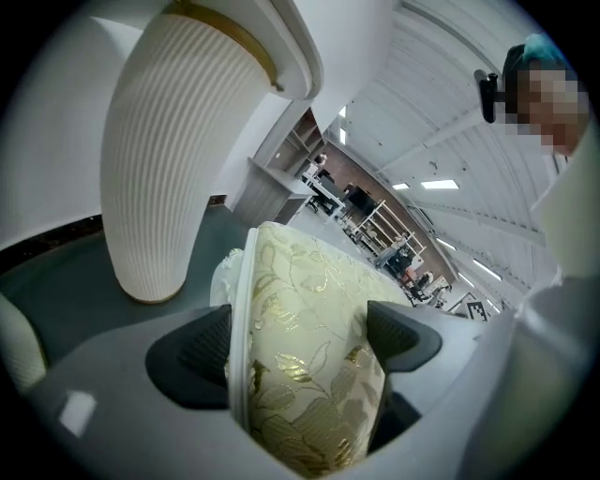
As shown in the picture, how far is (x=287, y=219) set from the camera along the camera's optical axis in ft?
6.053

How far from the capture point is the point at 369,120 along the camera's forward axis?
10.023 feet

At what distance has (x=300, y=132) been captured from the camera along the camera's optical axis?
1173mm

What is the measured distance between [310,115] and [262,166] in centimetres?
60.7

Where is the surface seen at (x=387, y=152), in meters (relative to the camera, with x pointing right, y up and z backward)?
(2.975, 2.924, -3.899)

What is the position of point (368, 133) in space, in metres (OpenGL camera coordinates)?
(2.283, 3.466, -3.760)

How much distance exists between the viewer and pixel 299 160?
1.582 metres

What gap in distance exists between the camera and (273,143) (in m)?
0.969

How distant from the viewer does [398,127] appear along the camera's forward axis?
2421mm

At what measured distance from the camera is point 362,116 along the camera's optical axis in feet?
10.275

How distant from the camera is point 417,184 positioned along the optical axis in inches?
156.34

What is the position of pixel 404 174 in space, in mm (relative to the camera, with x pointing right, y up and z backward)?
(3825, 2336, -4219)

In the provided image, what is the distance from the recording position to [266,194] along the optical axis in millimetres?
1127
